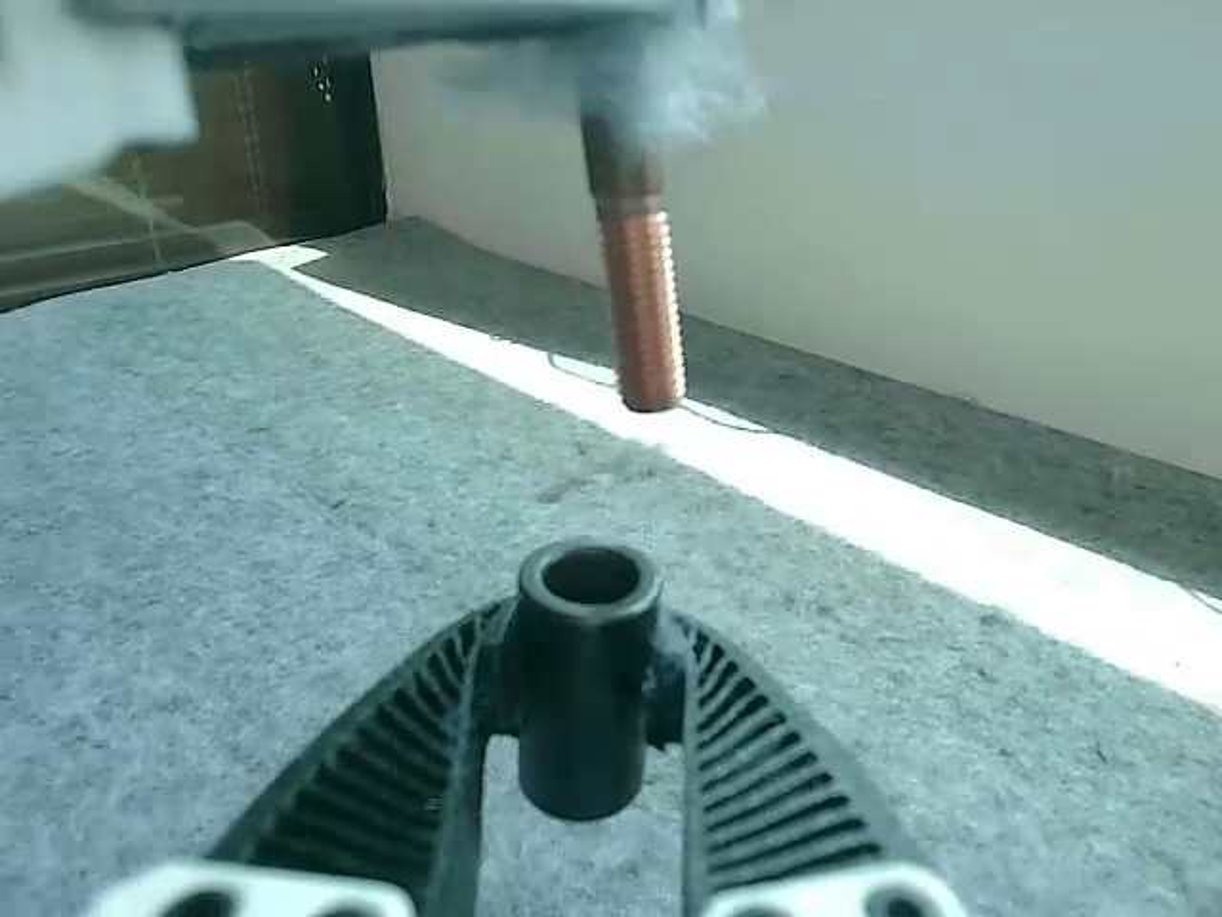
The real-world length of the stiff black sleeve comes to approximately 3.9 cm.
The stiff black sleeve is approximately 1.9 cm in width.
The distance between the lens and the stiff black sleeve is 10.9 cm.
